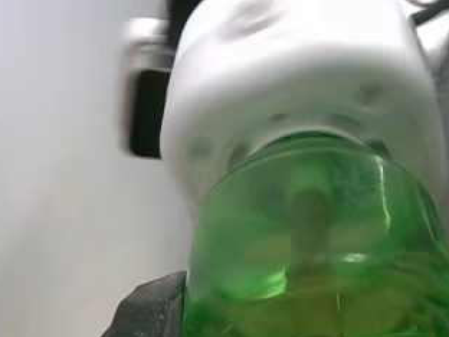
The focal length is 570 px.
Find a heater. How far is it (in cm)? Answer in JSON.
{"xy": [298, 65], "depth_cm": 9.4}
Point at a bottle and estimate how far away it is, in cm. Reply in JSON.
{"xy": [313, 295], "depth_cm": 7.4}
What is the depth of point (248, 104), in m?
0.10
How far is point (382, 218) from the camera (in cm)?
7.9
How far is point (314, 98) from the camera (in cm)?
9.6
